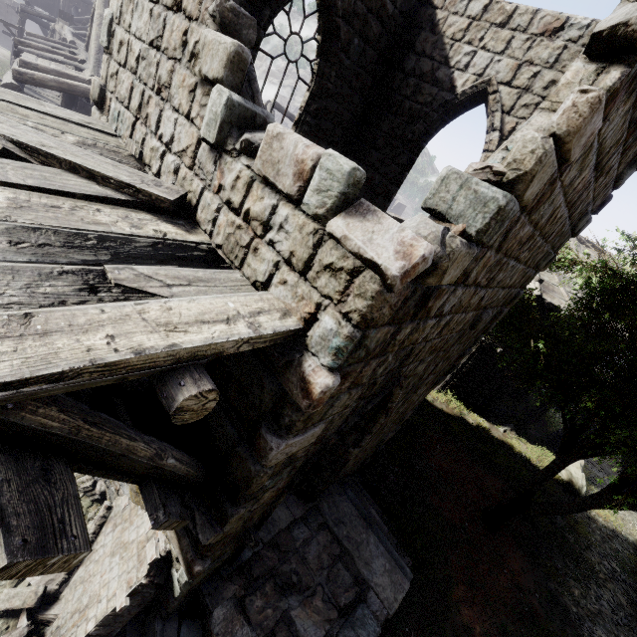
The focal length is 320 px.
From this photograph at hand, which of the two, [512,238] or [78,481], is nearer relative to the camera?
[512,238]

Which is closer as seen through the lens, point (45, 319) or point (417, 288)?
point (45, 319)

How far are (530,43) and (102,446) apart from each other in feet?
29.1

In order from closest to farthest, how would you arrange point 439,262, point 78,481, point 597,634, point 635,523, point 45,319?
1. point 45,319
2. point 439,262
3. point 78,481
4. point 597,634
5. point 635,523

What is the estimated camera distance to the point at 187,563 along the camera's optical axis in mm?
4027

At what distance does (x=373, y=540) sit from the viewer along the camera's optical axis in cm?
676

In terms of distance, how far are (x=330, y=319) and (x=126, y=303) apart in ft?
4.34

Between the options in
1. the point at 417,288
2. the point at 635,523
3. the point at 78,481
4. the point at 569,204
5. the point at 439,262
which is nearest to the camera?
the point at 439,262

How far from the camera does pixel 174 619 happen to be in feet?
15.6

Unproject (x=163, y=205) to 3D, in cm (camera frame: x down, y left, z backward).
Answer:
(-111, 152, -312)

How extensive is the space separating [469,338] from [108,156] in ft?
21.0

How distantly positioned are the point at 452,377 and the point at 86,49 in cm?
2722

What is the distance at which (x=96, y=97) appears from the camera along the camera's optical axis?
4.87m

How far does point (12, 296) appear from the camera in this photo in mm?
1672

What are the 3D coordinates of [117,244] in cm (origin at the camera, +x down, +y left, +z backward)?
(-58, 158, -250)

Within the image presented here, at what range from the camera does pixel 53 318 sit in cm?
161

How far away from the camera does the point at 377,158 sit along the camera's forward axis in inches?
319

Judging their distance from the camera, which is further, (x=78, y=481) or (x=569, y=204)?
(x=78, y=481)

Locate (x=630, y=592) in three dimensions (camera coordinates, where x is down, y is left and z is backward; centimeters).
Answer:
(916, -1042, -1064)

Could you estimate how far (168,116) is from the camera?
12.0ft

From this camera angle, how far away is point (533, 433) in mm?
17984

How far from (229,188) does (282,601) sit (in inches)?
247

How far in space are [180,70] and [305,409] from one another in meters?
3.78
